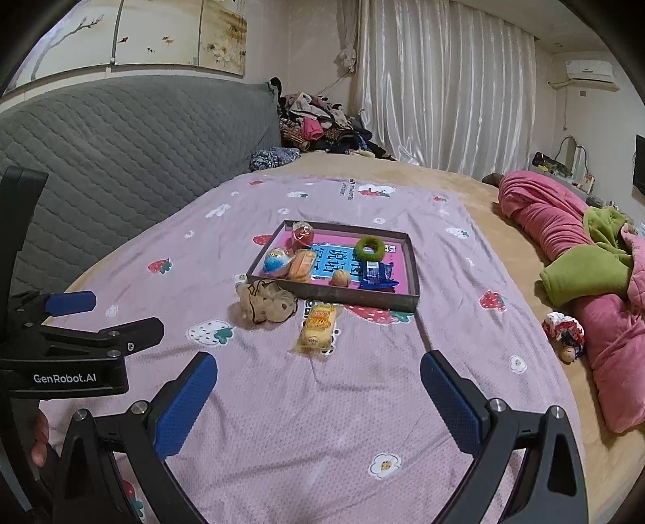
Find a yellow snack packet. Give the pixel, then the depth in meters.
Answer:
(319,327), 0.328 meters

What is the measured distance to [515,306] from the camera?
15.32 inches

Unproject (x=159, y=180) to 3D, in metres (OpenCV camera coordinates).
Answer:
(-0.573, -0.358, 0.688)

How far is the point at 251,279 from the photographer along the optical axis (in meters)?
0.429

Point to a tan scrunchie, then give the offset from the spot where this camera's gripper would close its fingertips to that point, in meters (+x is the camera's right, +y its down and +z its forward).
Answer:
(266,301), offset (-0.079, -0.008, 0.224)

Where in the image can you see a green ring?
(371, 249)

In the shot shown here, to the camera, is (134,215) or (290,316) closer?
(290,316)

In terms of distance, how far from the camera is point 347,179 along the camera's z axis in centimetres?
97.1

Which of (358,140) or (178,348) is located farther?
(358,140)

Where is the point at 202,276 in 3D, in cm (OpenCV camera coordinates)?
(-23.5, -1.1, 45.7)

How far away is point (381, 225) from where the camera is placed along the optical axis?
62.8 centimetres

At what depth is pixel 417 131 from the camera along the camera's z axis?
2.087 m

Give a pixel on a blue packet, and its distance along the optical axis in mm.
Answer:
(377, 274), 435 mm

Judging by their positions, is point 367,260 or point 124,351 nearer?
point 124,351

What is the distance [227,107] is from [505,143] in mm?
2898

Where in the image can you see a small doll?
[564, 335]

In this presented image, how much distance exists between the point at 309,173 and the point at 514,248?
0.945 metres

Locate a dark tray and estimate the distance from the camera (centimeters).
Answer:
[335,296], 41.4 centimeters

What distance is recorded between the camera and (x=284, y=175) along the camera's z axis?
1.010m

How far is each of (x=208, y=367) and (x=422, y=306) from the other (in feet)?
1.224

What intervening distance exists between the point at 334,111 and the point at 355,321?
2159 mm

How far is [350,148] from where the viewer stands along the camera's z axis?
1.832m

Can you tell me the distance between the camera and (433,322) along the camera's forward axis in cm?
36.6
